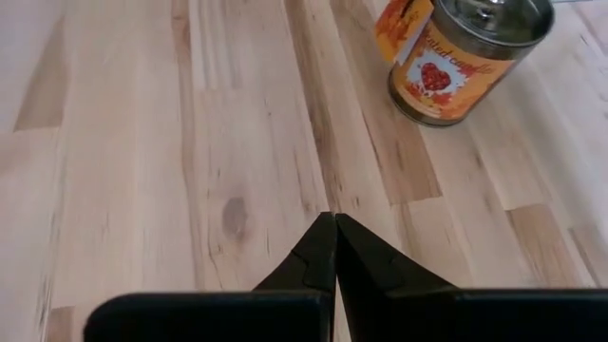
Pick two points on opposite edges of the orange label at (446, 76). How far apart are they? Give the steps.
Real size ≈ 5.8 cm
Opposite edges: (407, 57), (482, 94)
Apparent size = √((482 − 407)² + (94 − 57)²) = 84 px
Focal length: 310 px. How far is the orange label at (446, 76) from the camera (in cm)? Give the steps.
Distance from the camera = focal length × real size / apparent size = 310 × 5.8 / 84 = 21.4 cm
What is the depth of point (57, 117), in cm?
22.5
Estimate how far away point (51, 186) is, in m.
0.205
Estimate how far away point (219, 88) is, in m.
0.248
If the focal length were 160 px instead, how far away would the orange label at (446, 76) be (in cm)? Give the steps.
Distance from the camera = focal length × real size / apparent size = 160 × 5.8 / 84 = 11.0 cm
